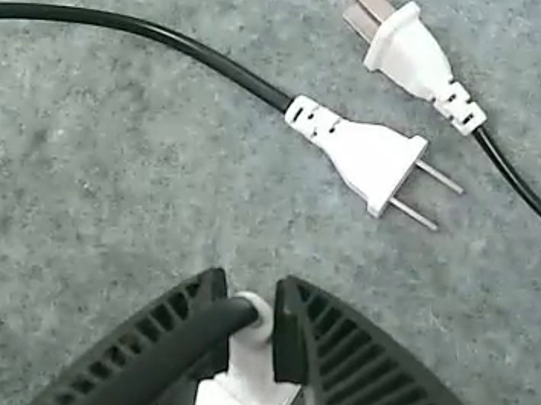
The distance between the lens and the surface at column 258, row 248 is 0.197 meters.
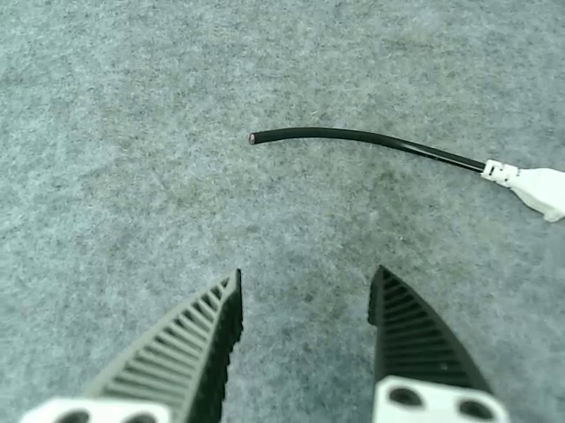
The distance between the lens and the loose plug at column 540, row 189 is 0.187 meters.
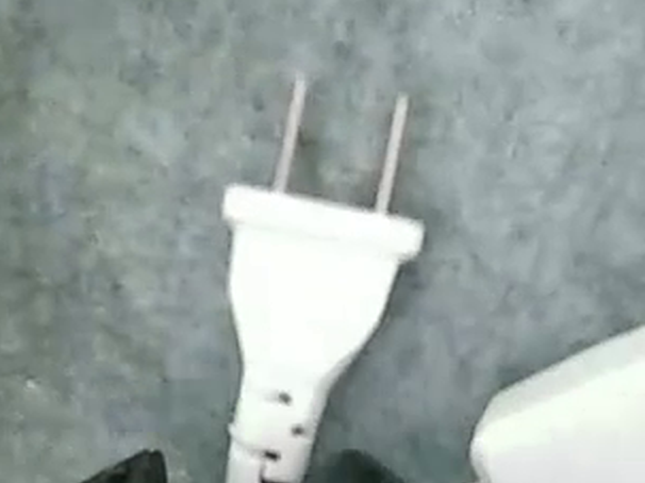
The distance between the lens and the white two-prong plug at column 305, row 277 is 0.116 meters.
